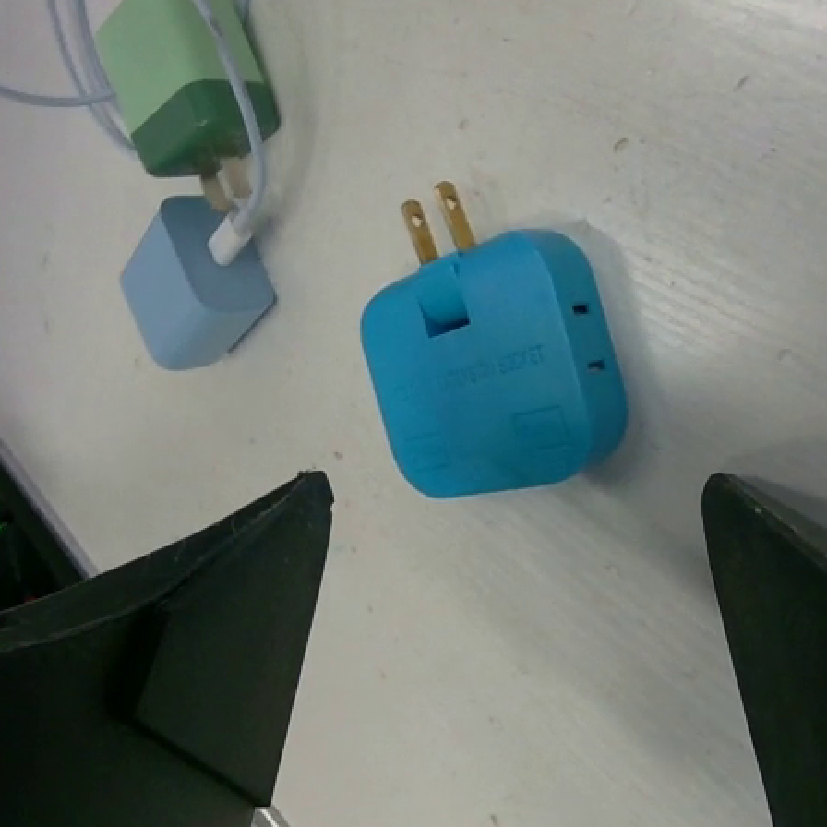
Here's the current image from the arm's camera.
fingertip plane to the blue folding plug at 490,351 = 0.029 m
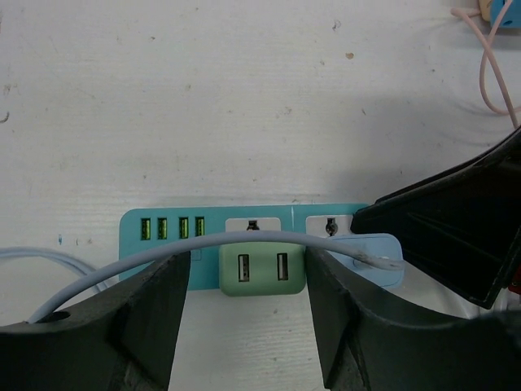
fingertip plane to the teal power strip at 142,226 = 0.030 m
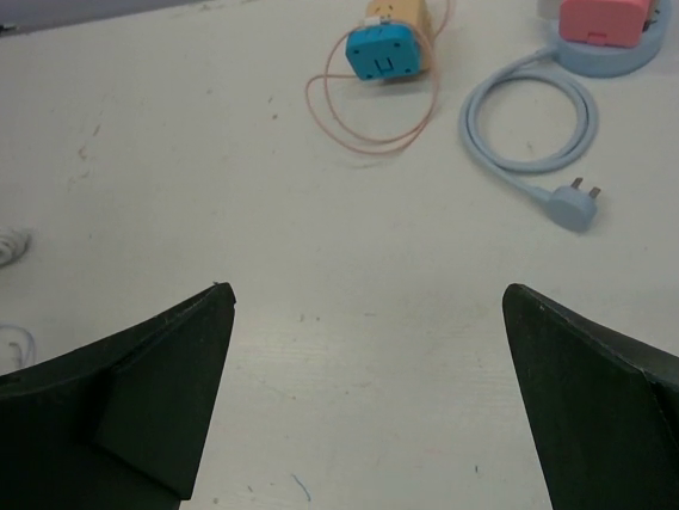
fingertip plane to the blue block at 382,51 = 0.327 m
